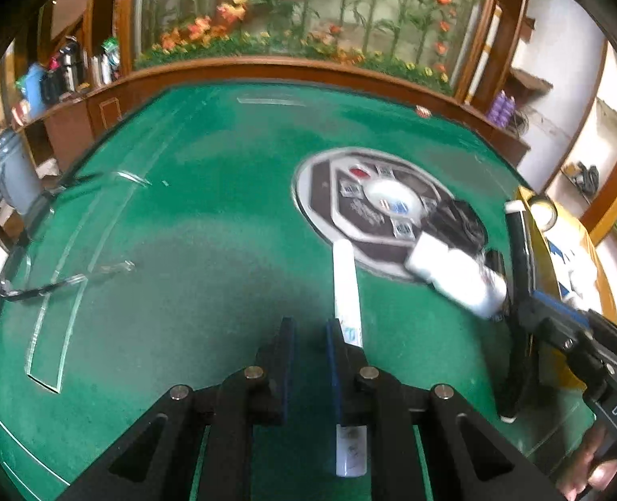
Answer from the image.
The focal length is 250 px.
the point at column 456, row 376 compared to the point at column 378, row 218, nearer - The point at column 456, row 376.
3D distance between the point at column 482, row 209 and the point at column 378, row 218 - 18 centimetres.
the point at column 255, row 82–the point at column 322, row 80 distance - 72 centimetres.
